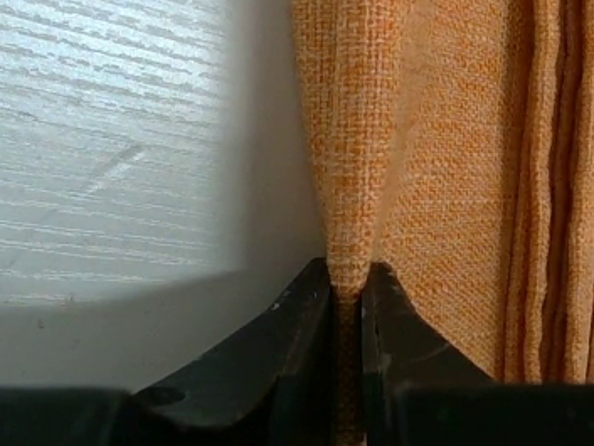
From the lens, pixel column 238, row 78 is about 128 mm away.
From the lens, pixel column 197, row 118 is about 125 mm away.
From the lens, pixel column 387, row 159 is about 133 mm away.
From the lens, pixel column 483, row 441 is about 32 mm away.
From the lens, pixel column 121, row 256 is about 122 mm away.
From the lens, pixel column 248, row 150 is about 132 mm away.
Looking through the camera, pixel column 574, row 312 is about 185 mm away.
